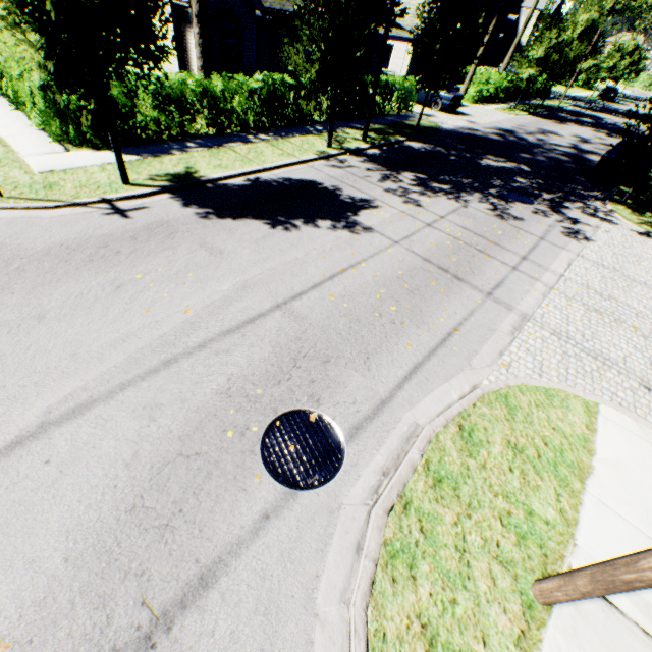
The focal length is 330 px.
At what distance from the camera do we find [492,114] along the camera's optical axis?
2522 centimetres

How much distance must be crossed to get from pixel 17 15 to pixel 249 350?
272 inches

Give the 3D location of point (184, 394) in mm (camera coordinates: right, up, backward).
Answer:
(-2036, -992, -4703)

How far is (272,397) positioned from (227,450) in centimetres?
98

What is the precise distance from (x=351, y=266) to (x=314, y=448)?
453cm

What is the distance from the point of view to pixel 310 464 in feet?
14.0

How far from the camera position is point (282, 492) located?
3.98m

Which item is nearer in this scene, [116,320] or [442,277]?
[116,320]

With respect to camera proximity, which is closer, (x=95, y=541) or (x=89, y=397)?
(x=95, y=541)

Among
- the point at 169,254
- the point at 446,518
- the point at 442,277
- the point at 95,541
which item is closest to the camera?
the point at 95,541

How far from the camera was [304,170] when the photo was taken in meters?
11.5

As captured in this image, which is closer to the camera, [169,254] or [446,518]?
[446,518]

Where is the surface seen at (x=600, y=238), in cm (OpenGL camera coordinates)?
(927, 294, -1101)

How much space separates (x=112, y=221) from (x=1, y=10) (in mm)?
3567

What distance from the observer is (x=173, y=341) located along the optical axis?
17.5ft

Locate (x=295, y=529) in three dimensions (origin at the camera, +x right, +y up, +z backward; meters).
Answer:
(-0.34, -2.32, -3.72)

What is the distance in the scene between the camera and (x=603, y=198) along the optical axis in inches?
570

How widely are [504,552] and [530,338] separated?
14.2 ft

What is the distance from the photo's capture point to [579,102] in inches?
1619

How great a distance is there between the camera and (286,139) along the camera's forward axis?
13375 mm

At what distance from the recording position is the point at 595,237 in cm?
1102

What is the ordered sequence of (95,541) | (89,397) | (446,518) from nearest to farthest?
(95,541) < (446,518) < (89,397)

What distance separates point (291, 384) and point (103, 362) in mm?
2833
